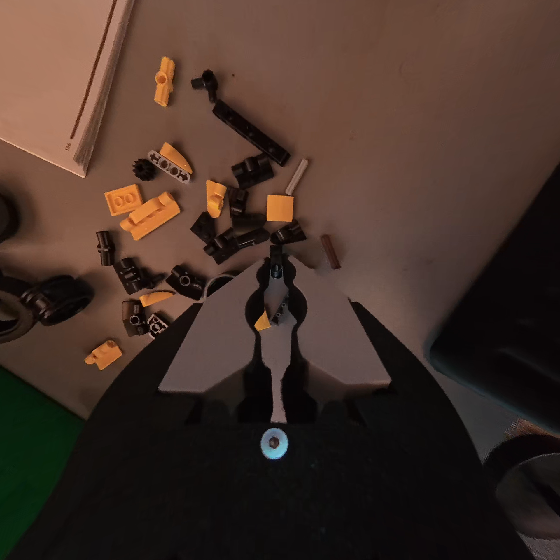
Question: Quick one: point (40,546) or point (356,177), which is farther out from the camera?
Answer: Point (356,177).

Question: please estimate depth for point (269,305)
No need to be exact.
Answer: About 17 cm.

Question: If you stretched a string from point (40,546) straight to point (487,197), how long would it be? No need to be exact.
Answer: About 22 cm.

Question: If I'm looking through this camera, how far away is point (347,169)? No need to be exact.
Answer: About 15 cm.

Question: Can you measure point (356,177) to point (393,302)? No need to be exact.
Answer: About 9 cm.

